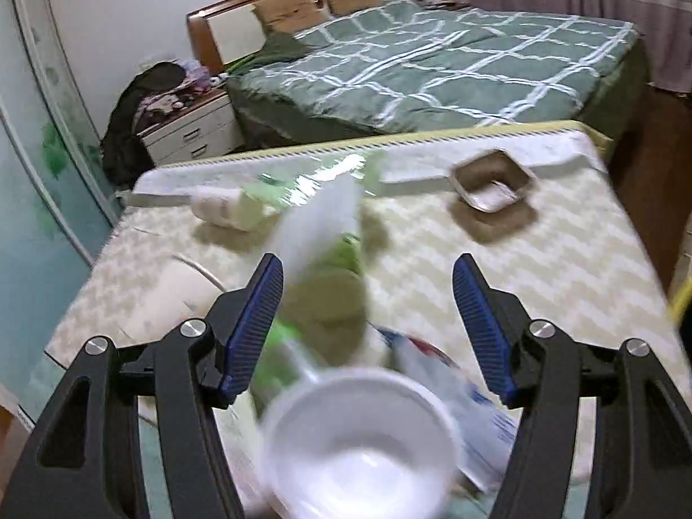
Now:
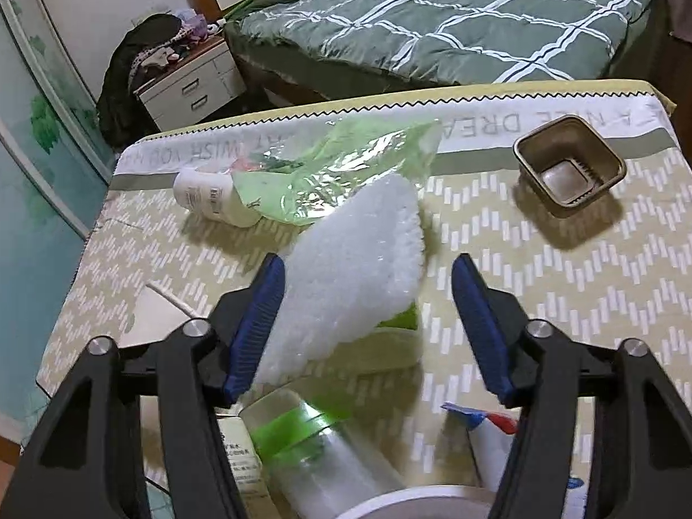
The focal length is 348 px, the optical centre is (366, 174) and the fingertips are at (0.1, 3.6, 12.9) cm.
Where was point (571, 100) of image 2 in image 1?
[506, 139]
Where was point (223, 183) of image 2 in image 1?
[233, 194]
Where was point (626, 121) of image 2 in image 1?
[551, 152]
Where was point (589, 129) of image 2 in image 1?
[509, 157]
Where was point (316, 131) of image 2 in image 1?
[304, 165]
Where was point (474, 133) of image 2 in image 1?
[423, 166]
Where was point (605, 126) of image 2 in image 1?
[532, 156]
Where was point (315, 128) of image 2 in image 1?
[303, 163]
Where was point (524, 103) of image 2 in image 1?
[464, 143]
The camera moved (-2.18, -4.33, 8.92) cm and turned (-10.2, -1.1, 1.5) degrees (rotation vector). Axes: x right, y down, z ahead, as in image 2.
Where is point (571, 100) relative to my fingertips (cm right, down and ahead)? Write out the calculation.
In image 1: (506, 139)
Lens distortion: too large to triangulate
Estimated depth ≈ 27.0 cm
Right of the camera ≈ 18.6 cm
Down from the camera ≈ -6.7 cm
From the fingertips = (right, down, depth) - fingertips = (18.6, -6.7, 27.0) - (0.1, 3.6, 12.9) = (18.5, -10.3, 14.1) cm
Between the fingers? no
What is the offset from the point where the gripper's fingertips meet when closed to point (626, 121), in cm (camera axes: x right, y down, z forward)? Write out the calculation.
In image 1: (551, 152)
Lens distortion: too large to triangulate
Estimated depth ≈ 24.1 cm
Right of the camera ≈ 23.0 cm
Down from the camera ≈ -4.7 cm
From the fingertips = (right, down, depth) - fingertips = (23.0, -4.7, 24.1) - (0.1, 3.6, 12.9) = (22.9, -8.3, 11.2) cm
Between the fingers? no
